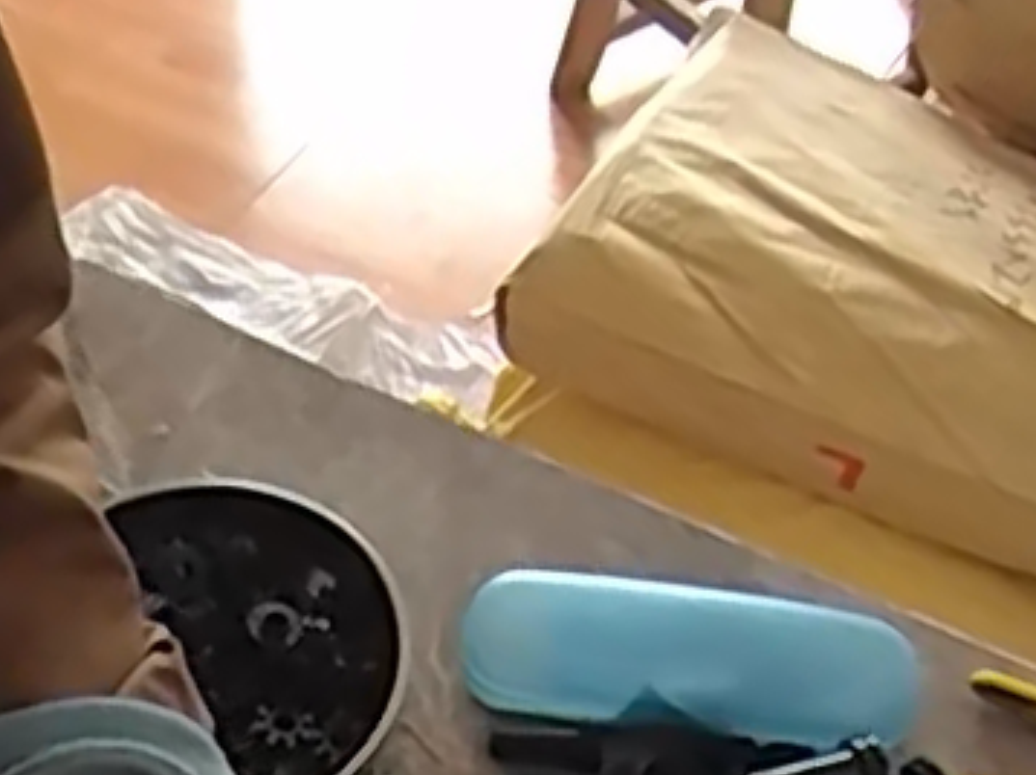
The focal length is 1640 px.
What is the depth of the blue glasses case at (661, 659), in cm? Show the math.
Edges: (458, 633), (922, 685)
Actual size ≈ 15.5 cm
Size in pixels = √((922 - 458)² + (685 - 633)²) = 467 px
Distance from the camera = focal length × actual size / size in pixels = 1640 × 15.5 / 467 = 54.4 cm
